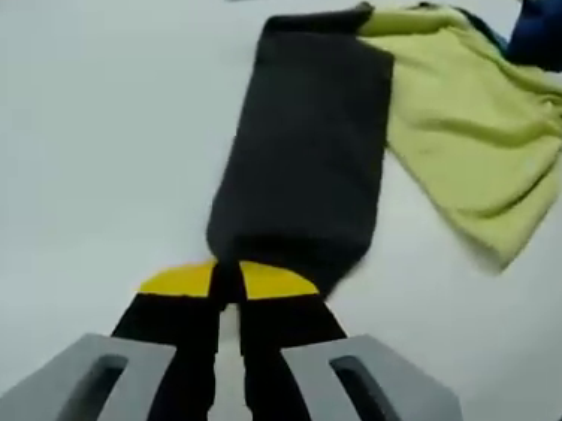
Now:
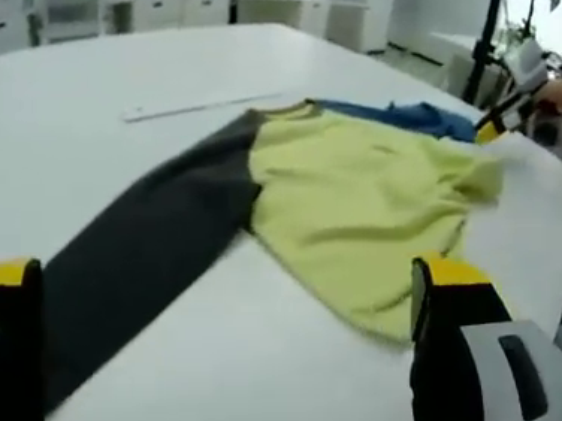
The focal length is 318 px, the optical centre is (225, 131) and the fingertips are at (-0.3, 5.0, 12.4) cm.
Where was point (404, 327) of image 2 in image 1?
[503, 239]
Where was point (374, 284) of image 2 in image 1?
[478, 186]
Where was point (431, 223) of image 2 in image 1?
[533, 139]
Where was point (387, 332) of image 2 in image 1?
[488, 241]
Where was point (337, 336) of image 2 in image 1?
[441, 236]
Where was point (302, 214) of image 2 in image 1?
[416, 101]
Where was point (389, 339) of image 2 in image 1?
[488, 250]
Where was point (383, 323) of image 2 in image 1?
[484, 230]
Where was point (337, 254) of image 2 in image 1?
[443, 145]
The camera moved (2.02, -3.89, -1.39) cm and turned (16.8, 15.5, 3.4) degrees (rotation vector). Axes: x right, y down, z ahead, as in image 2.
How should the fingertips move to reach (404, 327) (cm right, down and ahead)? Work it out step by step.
Match in image 1: (503, 239)
Lens distortion: too large to triangulate
Depth by eye ≈ 18.1 cm
Right of the camera ≈ 13.8 cm
Down from the camera ≈ 15.1 cm
From the fingertips = (right, down, depth) − fingertips = (13.8, 15.1, 18.1) − (-0.3, 5.0, 12.4) = (14.1, 10.1, 5.7) cm
Would the fingertips close on that exact spot? no
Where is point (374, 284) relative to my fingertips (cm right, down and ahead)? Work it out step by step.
Match in image 1: (478, 186)
Lens distortion: too large to triangulate
Depth by eye ≈ 22.3 cm
Right of the camera ≈ 12.5 cm
Down from the camera ≈ 12.9 cm
From the fingertips = (right, down, depth) − fingertips = (12.5, 12.9, 22.3) − (-0.3, 5.0, 12.4) = (12.8, 7.9, 9.9) cm
Would the fingertips close on that exact spot? no
